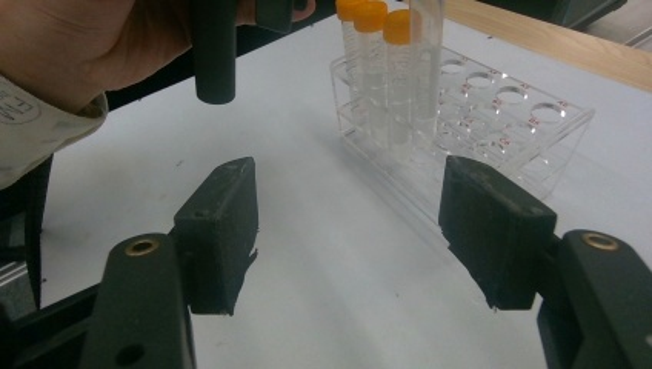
The rack seen at column 525, row 116 has a depth from the camera of 19.1 cm.
As the crow flies, the rack seen at column 525, row 116 to the spot at pixel column 96, row 97 is 25.2 cm.
Checking the spot at pixel column 614, row 57 against the spot at pixel column 359, row 17, the one with less depth is the spot at pixel column 359, row 17.
Given the spot at pixel column 154, row 342 and the spot at pixel column 96, row 97, the farther one from the lens is the spot at pixel column 96, row 97.
